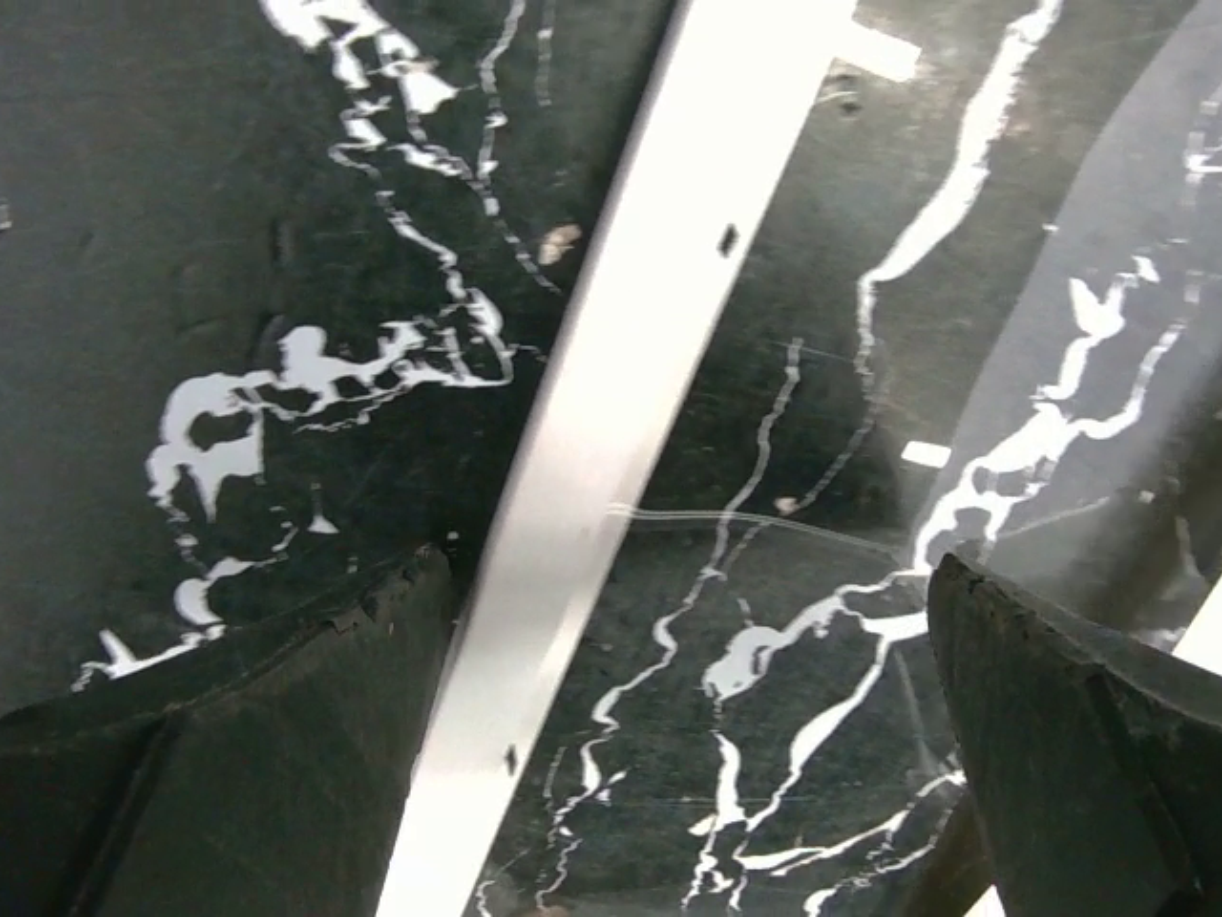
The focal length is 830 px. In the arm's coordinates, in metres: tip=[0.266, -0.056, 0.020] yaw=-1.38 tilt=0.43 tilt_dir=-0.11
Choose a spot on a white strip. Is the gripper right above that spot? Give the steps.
White strip: pixel (730, 96)
Where the gripper would land: (683, 544)
Gap right in the image ≈ 0.007 m
Gap up in the image ≈ 0.077 m
Image right, in the arm's axes = (cos(yaw), sin(yaw)) = (cos(-1.38), sin(-1.38)) = (0.190, -0.982)
Image up, in the arm's axes = (-sin(yaw), cos(yaw)) = (0.982, 0.190)
Move = gap right × image right + gap up × image up = 0.007 × (0.190, -0.982) + 0.077 × (0.982, 0.190) = (0.077, 0.008) m
Target = tip + move = (0.266, -0.056) + (0.077, 0.008) = (0.343, -0.048) m
Length of the move = √(0.077² + 0.008²) = 0.077 m
Lined up (within 0.02 m)? 0.077 ≥ 0.02, so no
